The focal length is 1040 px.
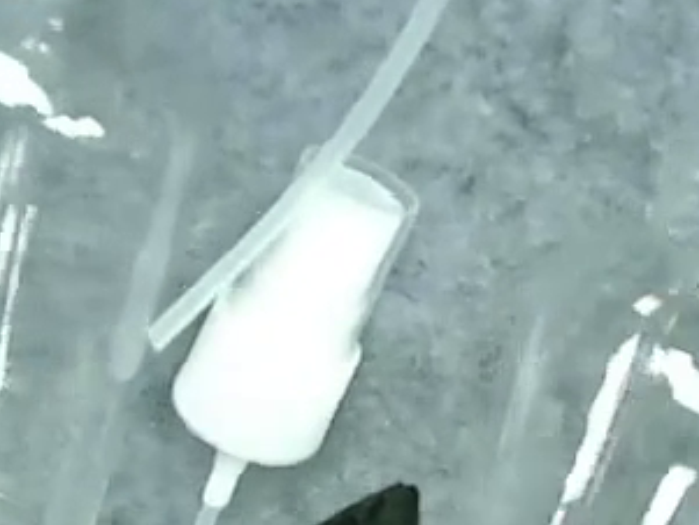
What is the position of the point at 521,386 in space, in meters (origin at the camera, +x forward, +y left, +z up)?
(0.160, -0.027, -0.019)

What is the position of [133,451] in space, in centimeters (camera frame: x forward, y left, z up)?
(17.8, 3.5, -3.1)

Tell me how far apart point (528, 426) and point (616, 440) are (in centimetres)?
1.4

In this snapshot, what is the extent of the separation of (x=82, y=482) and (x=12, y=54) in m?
0.070

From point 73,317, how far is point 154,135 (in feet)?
0.109

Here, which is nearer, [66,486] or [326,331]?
[326,331]

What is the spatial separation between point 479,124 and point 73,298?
0.068 meters

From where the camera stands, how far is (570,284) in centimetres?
15.2

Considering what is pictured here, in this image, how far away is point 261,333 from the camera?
146mm

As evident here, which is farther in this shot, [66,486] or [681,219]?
[66,486]

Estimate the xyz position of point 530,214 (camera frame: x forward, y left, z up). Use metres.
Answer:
(0.149, -0.026, 0.007)

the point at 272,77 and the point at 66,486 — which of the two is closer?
the point at 272,77

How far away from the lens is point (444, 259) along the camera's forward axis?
15.5 cm

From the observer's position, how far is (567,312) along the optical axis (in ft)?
0.506

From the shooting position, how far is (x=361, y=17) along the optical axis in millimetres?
144

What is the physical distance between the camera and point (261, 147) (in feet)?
0.503

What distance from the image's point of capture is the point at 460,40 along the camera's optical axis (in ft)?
0.467

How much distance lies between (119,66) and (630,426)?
0.301 ft

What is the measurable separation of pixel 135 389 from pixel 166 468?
0.050 ft

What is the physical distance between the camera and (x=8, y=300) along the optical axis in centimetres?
17.1

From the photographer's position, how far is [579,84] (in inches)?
5.56
